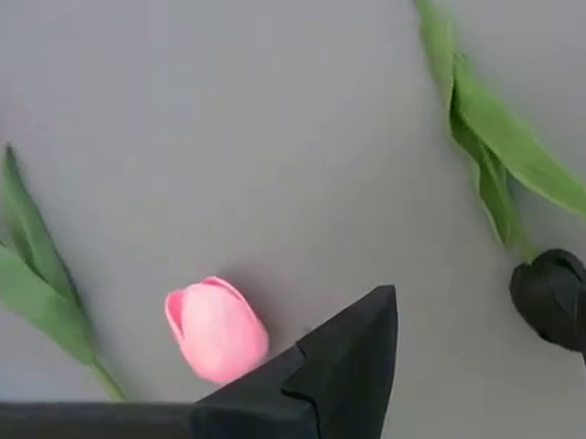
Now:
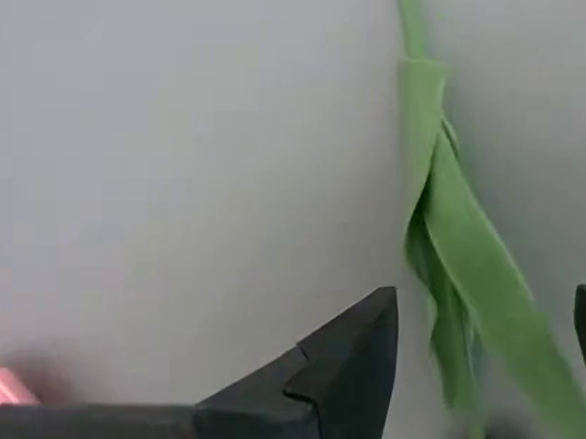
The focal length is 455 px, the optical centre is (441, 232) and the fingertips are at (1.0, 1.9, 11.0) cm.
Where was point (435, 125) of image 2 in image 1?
[450, 51]
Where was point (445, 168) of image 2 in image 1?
[466, 77]
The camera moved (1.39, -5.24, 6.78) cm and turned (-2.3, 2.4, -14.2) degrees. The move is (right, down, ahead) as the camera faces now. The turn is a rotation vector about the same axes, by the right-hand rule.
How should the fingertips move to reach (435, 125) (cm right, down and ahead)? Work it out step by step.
Same point in image 1: (450, 51)
Lens distortion: small
Corrected for the turn = (450, 51) rotated by (2.3, -2.4, 14.2) degrees = (478, 36)
Shift in y = 36 − 125 = -89 px
Pixels from centre = 36 − 232 = -196 px
Depth = (focal length × move down − pixels from centre × move ahead) / shift = (455 × (-5.24) − (-196) × 6.78) / (-89) = (-2384.2 − (-1328.88)) / (-89) = -1055.32 / (-89) = 11.9 cm
Right of the camera = (x − centre x) × depth / focal length = (435 − 441) × 11.9 / 455 = -0.2 cm
Down from the camera = (y − centre y) × depth / focal length = (125 − 232) × 11.9 / 455 = -2.8 cm
Offset = (right, down, depth) − fingertips = (-0.2, -2.8, 11.9) − (1.0, 1.9, 11.0) = (-1.2, -4.7, 0.9) cm
If I closed now, would that point be between the fingertips? no
